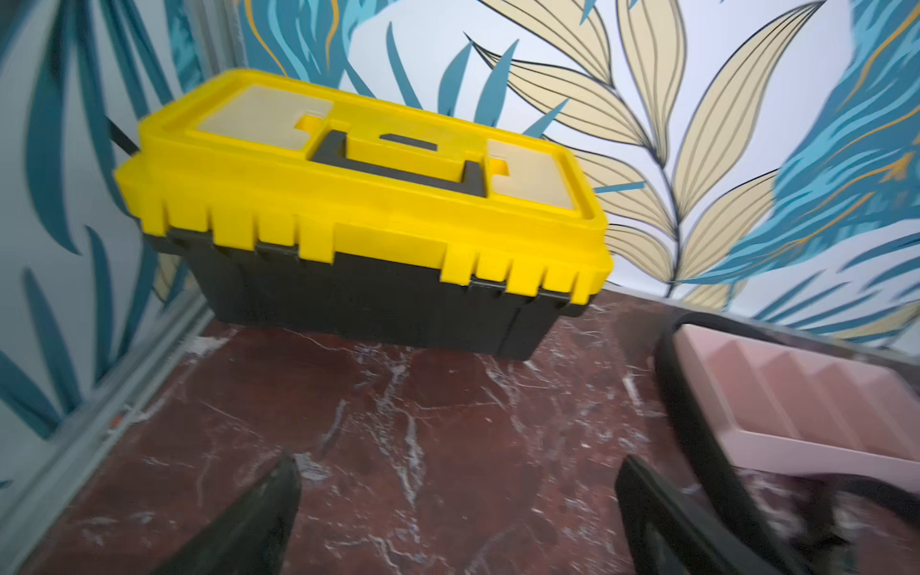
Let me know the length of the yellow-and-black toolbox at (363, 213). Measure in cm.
The longest side of the yellow-and-black toolbox at (363, 213) is approximately 34.5 cm.
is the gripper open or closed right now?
It's open, with a wide gap between the two fingers.
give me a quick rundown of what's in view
A toolbox with a yellow lid and a dark base sits on a reddish-brown marble-patterned surface, against walls covered in a leaf print. To the right there's a pale pink tray with divided compartments and a black curved strip beside it. Dark, blurry gripper fingers show at the bottom edge.
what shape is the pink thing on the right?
It looks like a rectangular tray split into compartments by dividers.
